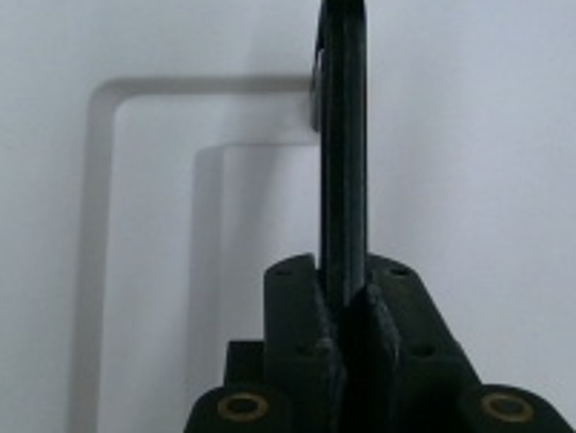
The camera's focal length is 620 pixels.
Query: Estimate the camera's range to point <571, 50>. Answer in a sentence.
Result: Measured from the camera, point <571, 50> is 13.7 cm away.
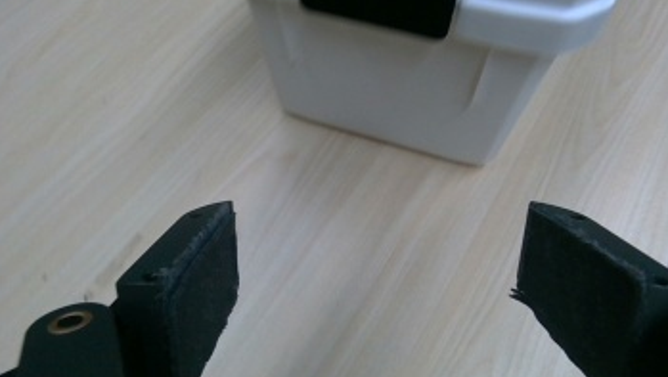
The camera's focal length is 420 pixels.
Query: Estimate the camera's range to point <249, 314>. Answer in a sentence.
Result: Measured from the camera, point <249, 314> is 24.5 cm away.
